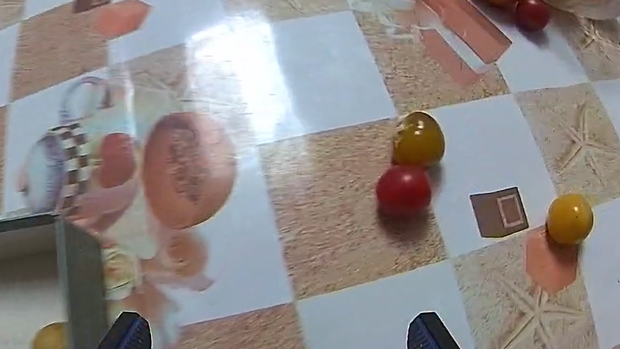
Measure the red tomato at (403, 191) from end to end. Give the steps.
Actual size ~ 2.1 cm
Endpoints: (375, 191), (431, 191)
Apparent size = 431 - 375 = 56 px
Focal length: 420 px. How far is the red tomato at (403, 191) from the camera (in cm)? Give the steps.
Depth = focal length * actual size / apparent size = 420 * 2.1 / 56 = 15.8 cm
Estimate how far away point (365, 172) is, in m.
0.168
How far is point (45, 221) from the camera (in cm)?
13.3
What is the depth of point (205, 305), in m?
0.154
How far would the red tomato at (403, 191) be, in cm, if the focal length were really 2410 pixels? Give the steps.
Depth = focal length * actual size / apparent size = 2410 * 2.1 / 56 = 90.4 cm
